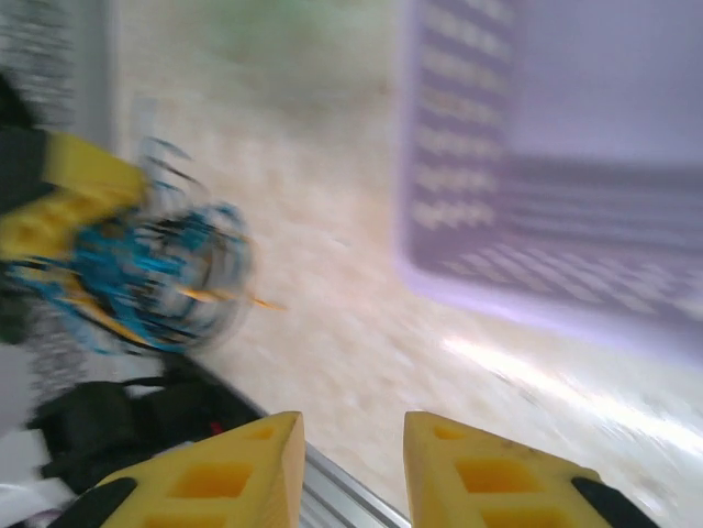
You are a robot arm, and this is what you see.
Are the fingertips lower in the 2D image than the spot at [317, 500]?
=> no
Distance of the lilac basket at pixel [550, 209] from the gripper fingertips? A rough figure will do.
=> 16 cm
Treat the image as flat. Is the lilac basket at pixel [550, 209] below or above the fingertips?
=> above
